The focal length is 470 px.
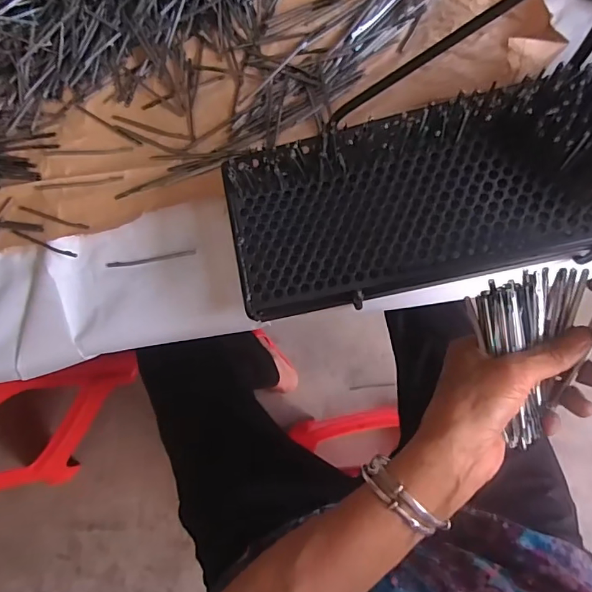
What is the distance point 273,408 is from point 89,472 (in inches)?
17.38

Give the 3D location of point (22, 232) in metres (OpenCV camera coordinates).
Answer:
(-0.316, -0.073, 0.523)

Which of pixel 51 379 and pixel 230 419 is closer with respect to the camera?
pixel 230 419

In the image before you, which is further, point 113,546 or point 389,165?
point 113,546

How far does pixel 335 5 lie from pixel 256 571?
1.847 feet

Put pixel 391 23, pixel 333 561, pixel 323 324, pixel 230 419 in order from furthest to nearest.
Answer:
1. pixel 323 324
2. pixel 230 419
3. pixel 391 23
4. pixel 333 561

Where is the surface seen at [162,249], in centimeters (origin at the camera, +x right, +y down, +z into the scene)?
(-15.0, -5.2, 51.3)

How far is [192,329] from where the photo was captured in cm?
49.6

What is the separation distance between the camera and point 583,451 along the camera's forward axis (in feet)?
3.323

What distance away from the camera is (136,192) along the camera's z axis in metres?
0.515

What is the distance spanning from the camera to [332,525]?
312 millimetres

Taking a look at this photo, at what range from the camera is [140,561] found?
3.456ft

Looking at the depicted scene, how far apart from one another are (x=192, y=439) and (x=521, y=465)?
377mm

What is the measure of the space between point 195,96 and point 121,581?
1.054 metres

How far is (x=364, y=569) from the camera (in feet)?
1.006

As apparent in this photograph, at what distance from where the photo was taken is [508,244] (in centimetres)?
38.8

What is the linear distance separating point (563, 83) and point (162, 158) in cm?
38.9

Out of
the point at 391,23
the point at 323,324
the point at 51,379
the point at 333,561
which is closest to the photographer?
the point at 333,561

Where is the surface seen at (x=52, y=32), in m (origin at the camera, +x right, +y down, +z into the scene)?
(-0.289, -0.313, 0.536)

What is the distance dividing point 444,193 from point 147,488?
95.6 cm

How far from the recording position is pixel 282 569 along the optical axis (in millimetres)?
312

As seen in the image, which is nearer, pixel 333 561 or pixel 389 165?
pixel 333 561

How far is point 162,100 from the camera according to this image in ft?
1.766
